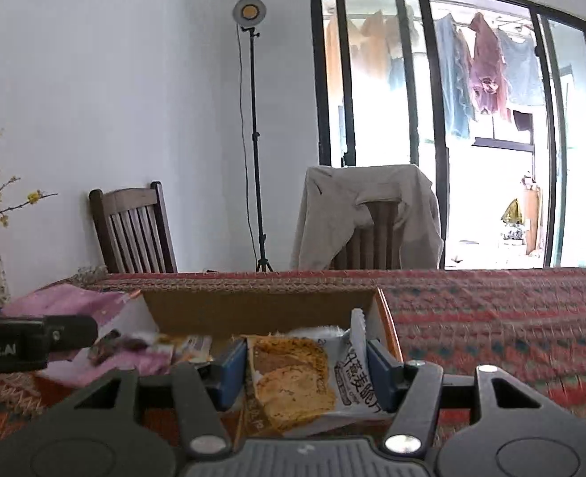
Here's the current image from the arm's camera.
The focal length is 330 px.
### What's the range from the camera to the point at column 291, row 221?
About 201.2 cm.

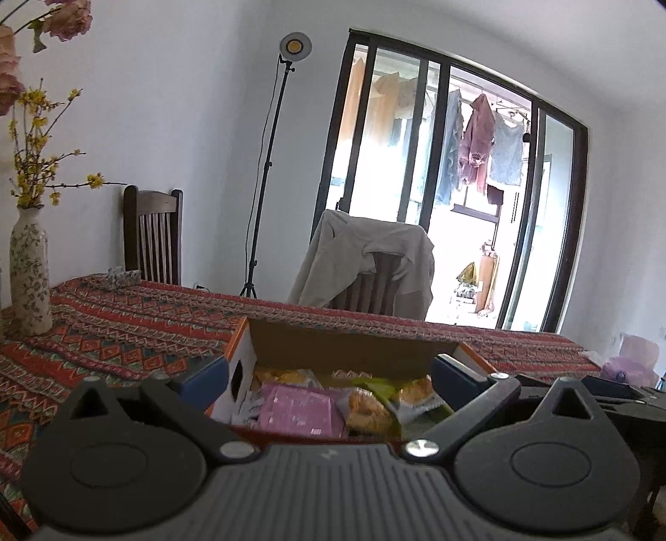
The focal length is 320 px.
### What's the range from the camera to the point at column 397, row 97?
About 229.0 cm.

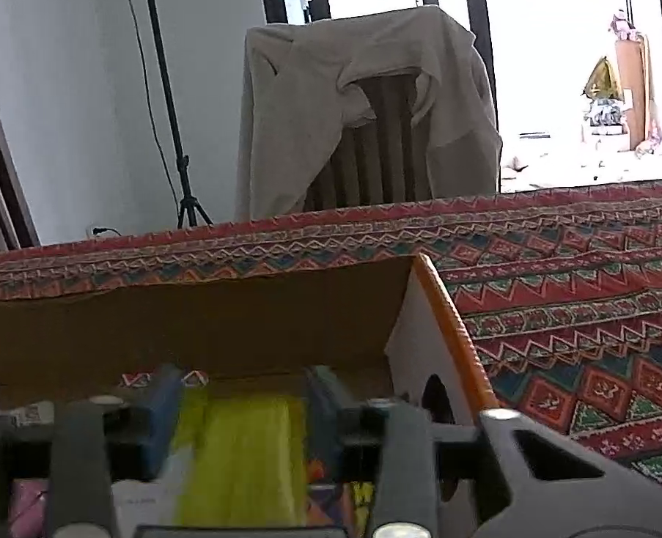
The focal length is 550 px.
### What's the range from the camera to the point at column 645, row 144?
About 337.1 cm.

